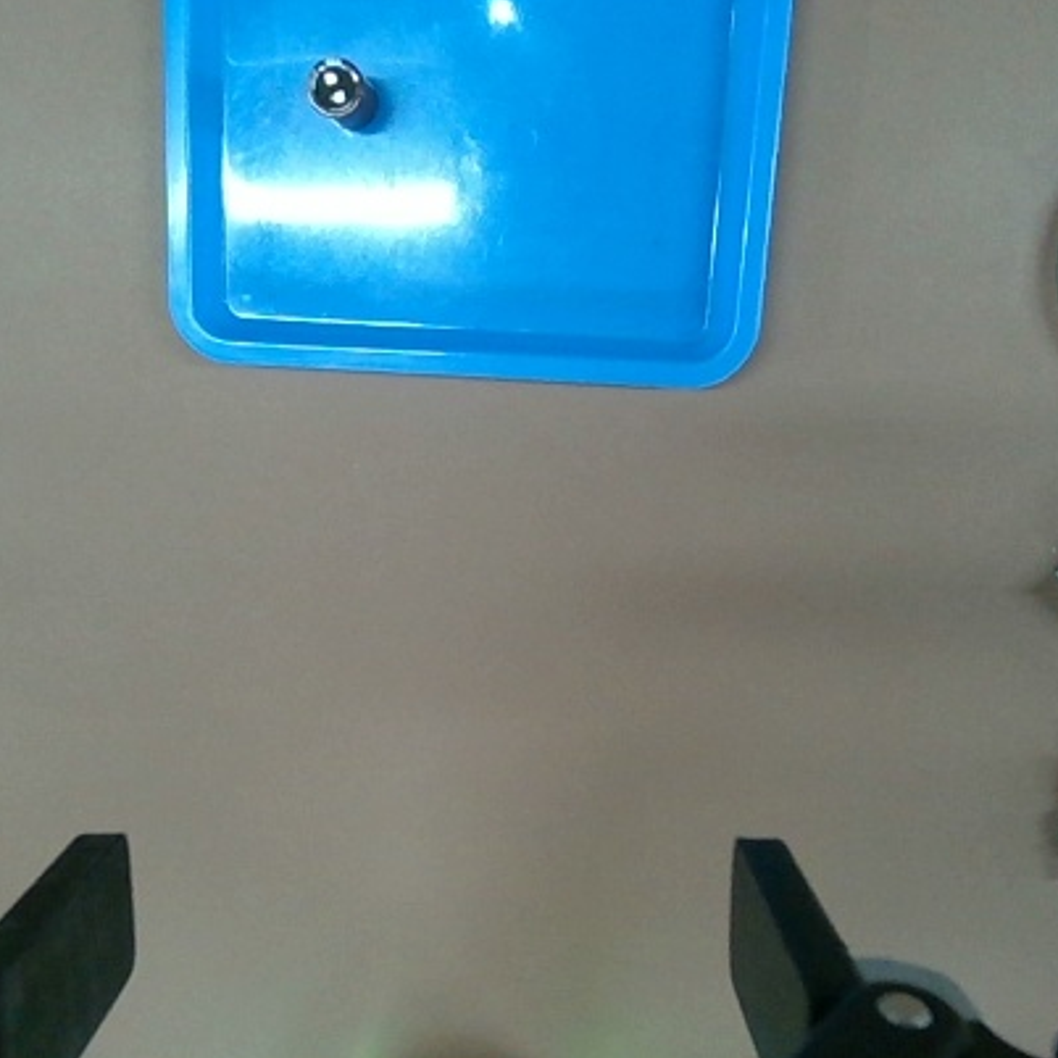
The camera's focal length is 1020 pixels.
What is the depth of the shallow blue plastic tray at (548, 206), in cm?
55.2
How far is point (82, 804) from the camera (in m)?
0.68
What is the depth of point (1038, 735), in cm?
63.5
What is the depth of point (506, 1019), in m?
0.70
